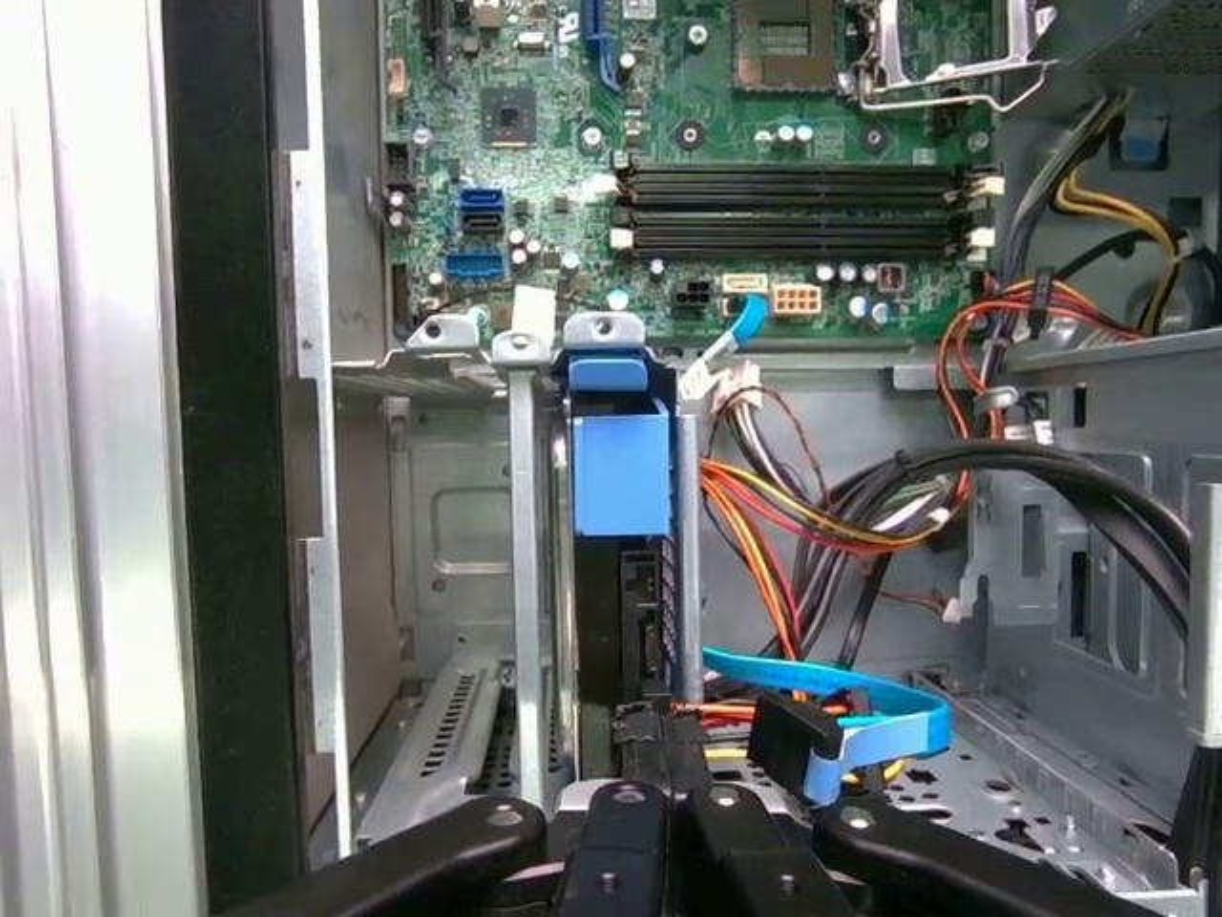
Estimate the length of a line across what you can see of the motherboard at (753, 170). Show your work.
Physical size ≈ 23.2 cm
Opposite edges: (386, 170), (988, 170)
Size in pixels = 988 − 386 = 602 px
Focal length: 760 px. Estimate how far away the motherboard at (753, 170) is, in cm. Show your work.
Distance from the camera = focal length × physical size ÷ size in pixels = 760 × 23.2 ÷ 602 = 29.3 cm
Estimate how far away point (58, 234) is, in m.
0.303
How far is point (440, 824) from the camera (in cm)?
10.6
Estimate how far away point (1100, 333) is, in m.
0.273
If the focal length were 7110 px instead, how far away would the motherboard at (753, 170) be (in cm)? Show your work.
Distance from the camera = focal length × physical size ÷ size in pixels = 7110 × 23.2 ÷ 602 = 274.0 cm
